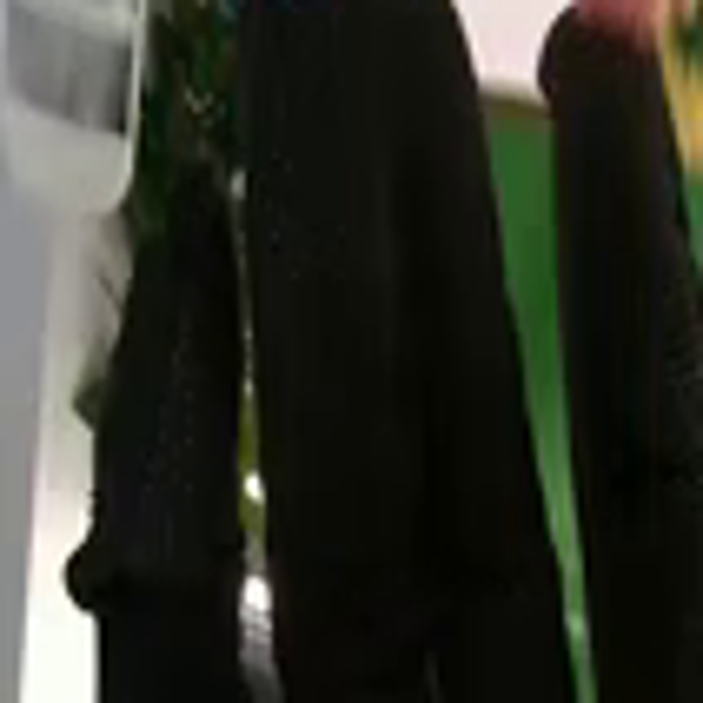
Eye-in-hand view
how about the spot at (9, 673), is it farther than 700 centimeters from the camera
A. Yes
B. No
B
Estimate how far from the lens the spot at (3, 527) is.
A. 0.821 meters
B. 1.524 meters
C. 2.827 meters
C
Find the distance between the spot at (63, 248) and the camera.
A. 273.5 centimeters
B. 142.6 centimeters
A
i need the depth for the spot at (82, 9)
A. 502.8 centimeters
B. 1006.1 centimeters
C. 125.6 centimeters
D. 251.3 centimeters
D
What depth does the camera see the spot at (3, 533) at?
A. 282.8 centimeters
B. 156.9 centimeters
A
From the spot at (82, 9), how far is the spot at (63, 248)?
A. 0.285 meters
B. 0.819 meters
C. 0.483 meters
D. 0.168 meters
C
